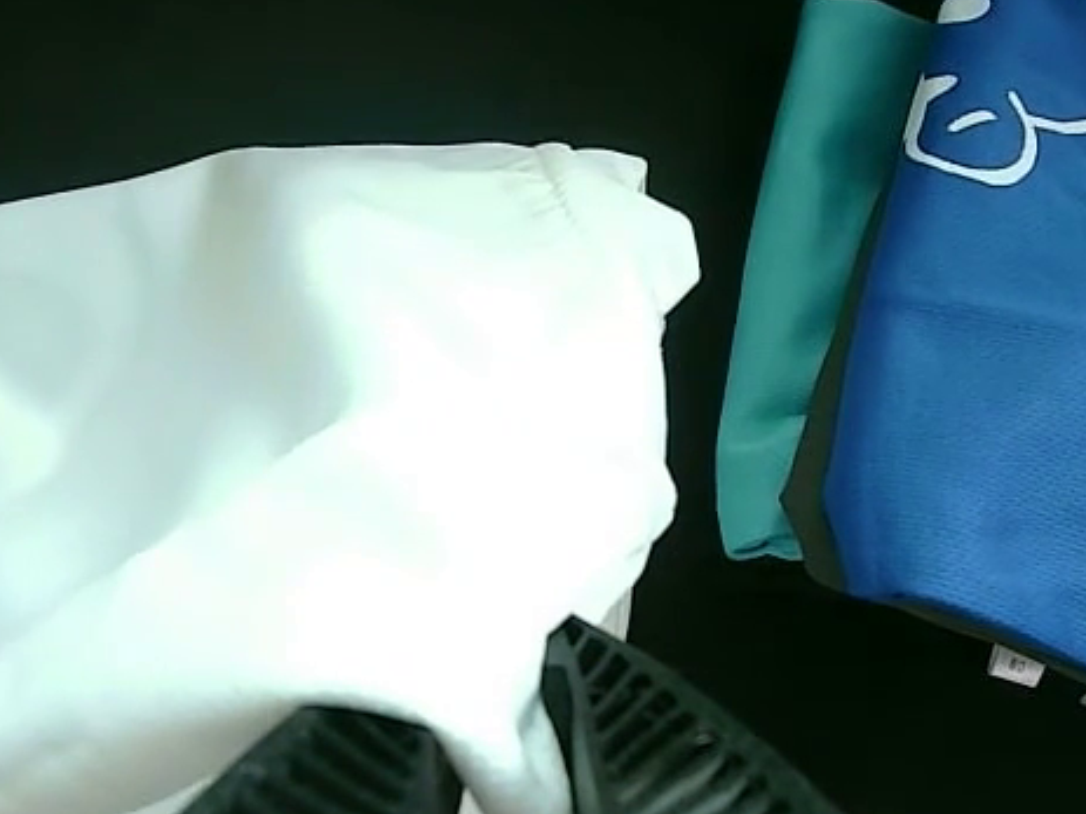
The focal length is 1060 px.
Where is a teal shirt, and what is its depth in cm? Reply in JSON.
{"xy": [793, 263], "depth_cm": 25.2}
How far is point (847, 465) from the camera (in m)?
0.203
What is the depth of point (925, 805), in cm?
26.9
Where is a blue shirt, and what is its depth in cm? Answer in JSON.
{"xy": [1082, 313], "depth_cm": 21.0}
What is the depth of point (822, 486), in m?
0.213
